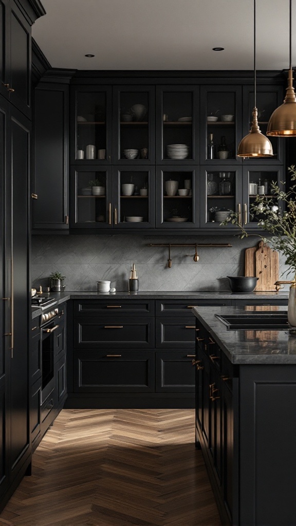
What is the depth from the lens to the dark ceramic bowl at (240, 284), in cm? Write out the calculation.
Edges: (227, 278), (258, 278)
Actual span across the line of sight ~ 28.7 cm
Apparent span = 258 - 227 = 31 px
Focal length ~ 540 px
Depth = focal length * actual span / apparent span = 540 * 28.7 / 31 = 499.9 cm
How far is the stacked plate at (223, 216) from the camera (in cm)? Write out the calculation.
Edges: (214, 214), (229, 214)
Actual span across the line of sight ~ 14.0 cm
Apparent span = 229 - 214 = 15 px
Depth = focal length * actual span / apparent span = 540 * 14.0 / 15 = 504.0 cm
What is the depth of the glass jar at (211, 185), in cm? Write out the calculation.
Edges: (211, 173), (211, 195)
Actual span across the line of sight ~ 20.6 cm
Apparent span = 195 - 173 = 22 px
Depth = focal length * actual span / apparent span = 540 * 20.6 / 22 = 505.6 cm
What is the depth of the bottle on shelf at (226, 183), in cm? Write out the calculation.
Edges: (225, 172), (225, 195)
Actual span across the line of sight ~ 21.6 cm
Apparent span = 195 - 172 = 23 px
Depth = focal length * actual span / apparent span = 540 * 21.6 / 23 = 507.1 cm
